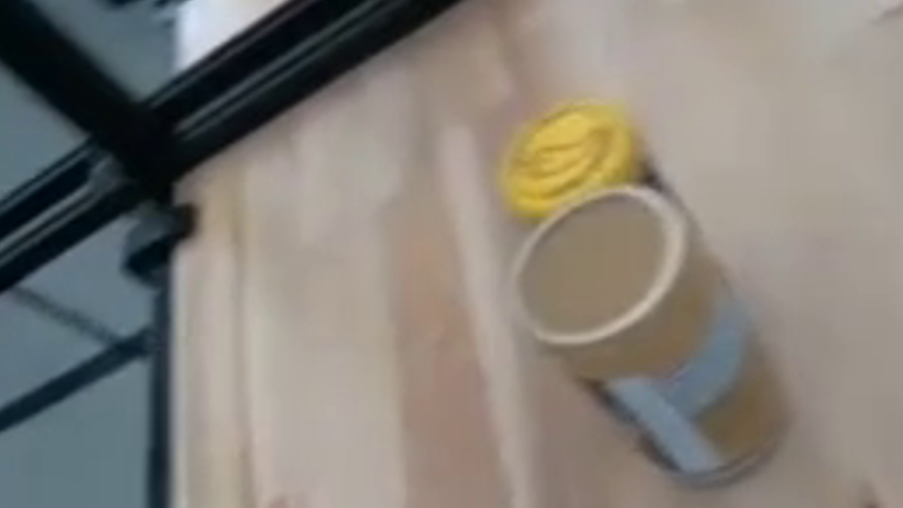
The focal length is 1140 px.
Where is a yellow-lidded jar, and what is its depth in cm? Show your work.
Location: (579, 148)
Edge pixels: (503, 178), (639, 133)
Size in pixels = sqrt((639 - 503)^2 + (178 - 133)^2) = 143 px
True size ≈ 4.8 cm
Distance from the camera = focal length * true size / size in pixels = 1140 * 4.8 / 143 = 38.3 cm
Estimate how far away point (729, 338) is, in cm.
36.5
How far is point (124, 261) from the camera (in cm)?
71.9
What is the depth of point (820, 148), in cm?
46.0
